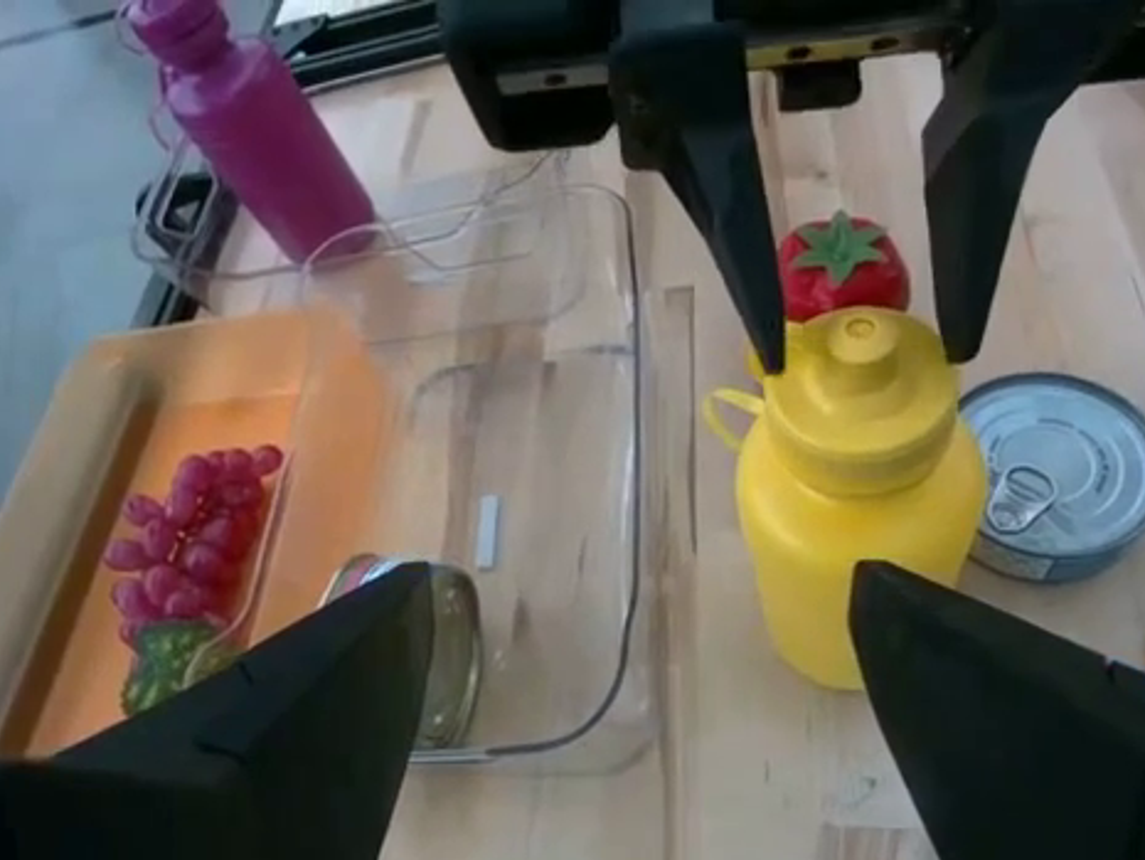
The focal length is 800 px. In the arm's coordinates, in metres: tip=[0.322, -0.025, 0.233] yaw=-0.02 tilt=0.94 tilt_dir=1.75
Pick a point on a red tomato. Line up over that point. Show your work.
Red tomato: at (843, 269)
Going straight down, the gripper lands at: (768, 822)
Offset right in the image ≈ 0.066 m
Offset up in the image ≈ 0.220 m
Image right, in the arm's axes = (cos(yaw), sin(yaw)) = (cos(-0.02), sin(-0.02)) = (1.000, -0.020)
Image up, in the arm's axes = (-sin(yaw), cos(yaw)) = (0.020, 1.000)
Move = offset right × image right + offset up × image up = 0.066 × (1.000, -0.020) + 0.220 × (0.020, 1.000) = (0.070, 0.219) m
New position = tip + move = (0.322, -0.025) + (0.070, 0.219) = (0.392, 0.194) m
Length of the move = √(0.070² + 0.219²) = 0.230 m
Lined up to begin with (within 0.02 m)? 0.230 ≥ 0.02, so no
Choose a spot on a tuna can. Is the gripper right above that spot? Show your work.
Tuna can: at (1067, 439)
Going straight down, the gripper lands at: (768, 822)
Offset right in the image ≈ 0.140 m
Offset up in the image ≈ 0.136 m
Image right, in the arm's axes = (cos(yaw), sin(yaw)) = (cos(-0.02), sin(-0.02)) = (1.000, -0.020)
Image up, in the arm's axes = (-sin(yaw), cos(yaw)) = (0.020, 1.000)
Move = offset right × image right + offset up × image up = 0.140 × (1.000, -0.020) + 0.136 × (0.020, 1.000) = (0.143, 0.133) m
New position = tip + move = (0.322, -0.025) + (0.143, 0.133) = (0.465, 0.108) m
Length of the move = √(0.143² + 0.133²) = 0.195 m
Lined up (within 0.02 m)? 0.195 ≥ 0.02, so no
